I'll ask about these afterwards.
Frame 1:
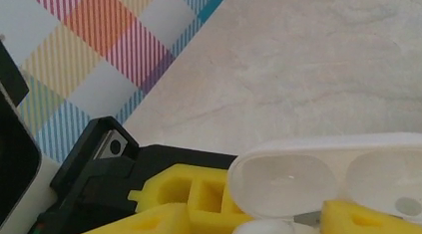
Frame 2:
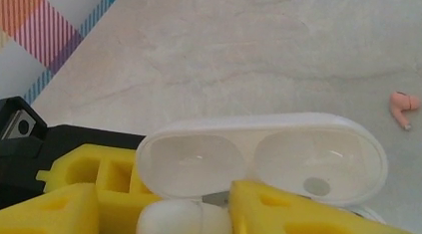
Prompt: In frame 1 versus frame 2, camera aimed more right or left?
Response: left

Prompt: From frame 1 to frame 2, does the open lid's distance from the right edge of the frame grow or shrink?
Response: grow

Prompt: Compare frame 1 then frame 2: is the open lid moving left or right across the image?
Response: left

